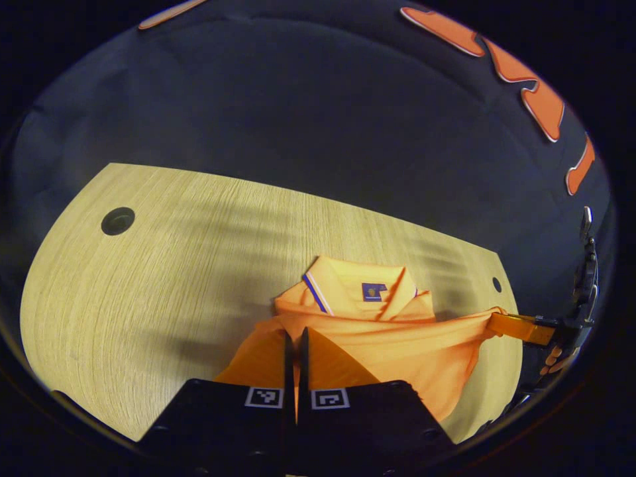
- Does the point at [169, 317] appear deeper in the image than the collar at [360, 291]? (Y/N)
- N
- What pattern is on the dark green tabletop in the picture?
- The tabletop isn't dark green; it's a light wood colour with a fine grain.
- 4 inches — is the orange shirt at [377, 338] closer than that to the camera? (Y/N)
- N
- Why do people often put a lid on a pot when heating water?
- A lid keeps heat in, so the water boils faster.
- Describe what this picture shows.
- A fisheye view from a gripper shows a piece of orange clothing on a light wooden table, with a second gripper holding part of it at the right and a dark floor beyond.
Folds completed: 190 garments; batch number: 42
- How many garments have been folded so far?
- 190 garments
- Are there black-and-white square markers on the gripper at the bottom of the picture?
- Yes, there are two.
